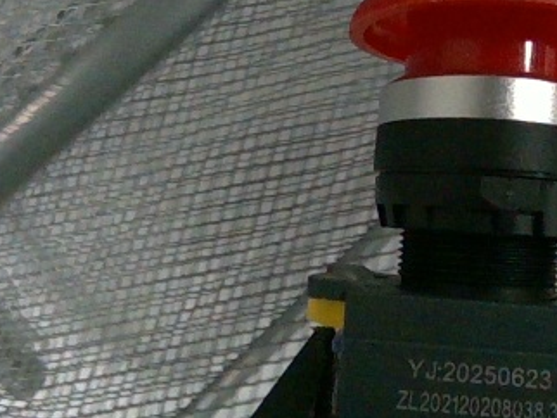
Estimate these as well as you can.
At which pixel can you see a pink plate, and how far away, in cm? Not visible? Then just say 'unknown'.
unknown

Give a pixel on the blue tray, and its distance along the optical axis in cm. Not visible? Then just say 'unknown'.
unknown

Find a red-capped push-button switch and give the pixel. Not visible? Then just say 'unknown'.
(x=492, y=159)

